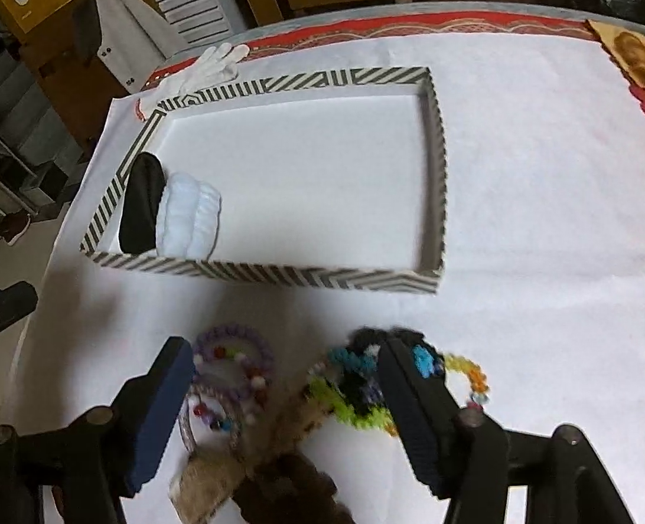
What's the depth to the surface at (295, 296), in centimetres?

26.8 centimetres.

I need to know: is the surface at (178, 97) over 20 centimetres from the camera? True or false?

True

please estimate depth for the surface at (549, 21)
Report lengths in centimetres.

Somewhere near 38.2 centimetres.

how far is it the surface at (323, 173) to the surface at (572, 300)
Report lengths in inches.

They're about 9.2 inches apart.

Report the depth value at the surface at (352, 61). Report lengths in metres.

Maybe 0.404 metres.

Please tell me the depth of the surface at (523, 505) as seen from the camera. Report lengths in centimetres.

Roughly 16.3 centimetres from the viewpoint.

